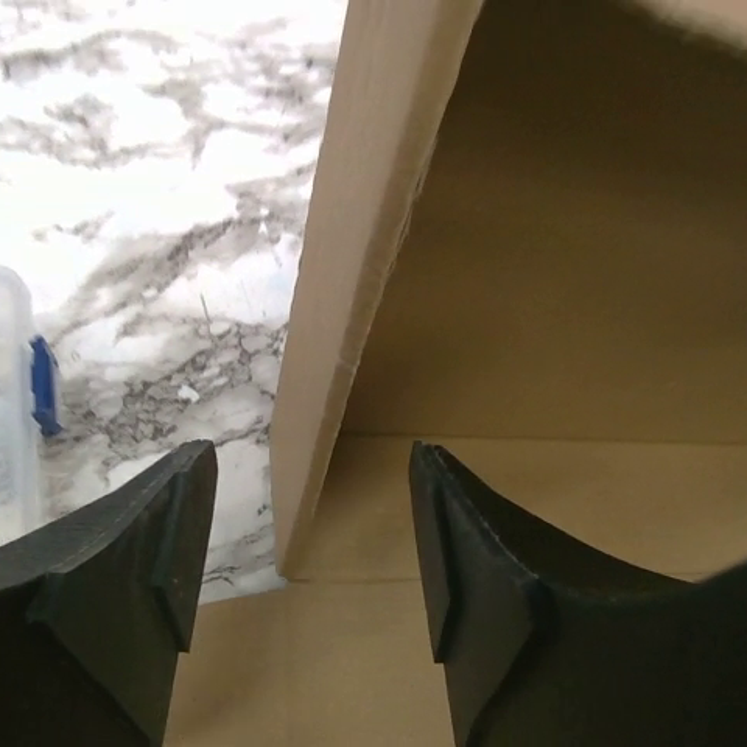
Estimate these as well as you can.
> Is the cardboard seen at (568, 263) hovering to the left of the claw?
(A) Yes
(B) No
(B) No
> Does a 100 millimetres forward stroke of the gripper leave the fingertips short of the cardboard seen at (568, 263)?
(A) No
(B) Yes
(A) No
